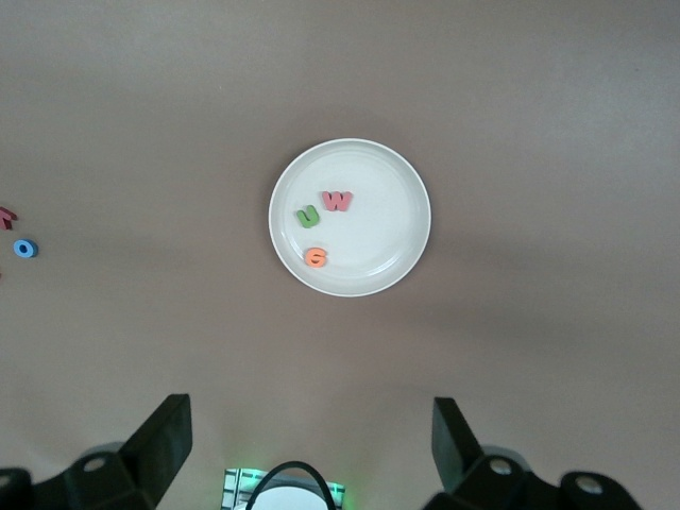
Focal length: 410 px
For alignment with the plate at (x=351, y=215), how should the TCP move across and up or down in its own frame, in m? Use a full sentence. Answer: To line the gripper up with the plate at (x=351, y=215) in its own frame, it should move 0.025 m right and 0.070 m up.
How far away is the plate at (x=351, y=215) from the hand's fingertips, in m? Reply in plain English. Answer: Straight-line range from the fingertips to the plate at (x=351, y=215): 0.376 m.
